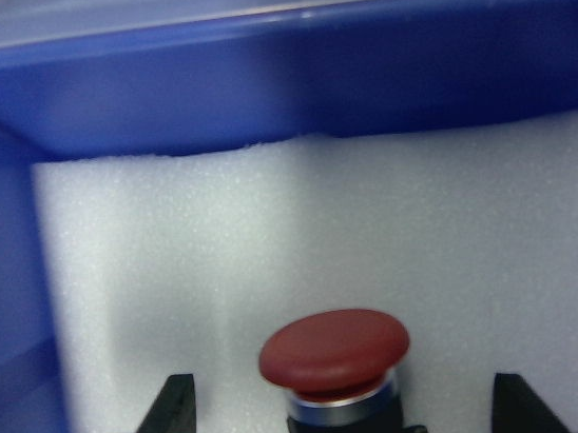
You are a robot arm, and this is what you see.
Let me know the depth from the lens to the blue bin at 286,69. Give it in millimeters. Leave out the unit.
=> 116
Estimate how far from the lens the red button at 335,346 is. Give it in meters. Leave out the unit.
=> 0.116
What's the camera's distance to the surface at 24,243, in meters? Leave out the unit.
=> 0.142
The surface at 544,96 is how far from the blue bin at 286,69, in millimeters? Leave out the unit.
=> 71
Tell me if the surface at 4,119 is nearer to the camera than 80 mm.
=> No
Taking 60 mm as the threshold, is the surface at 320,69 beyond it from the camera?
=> Yes
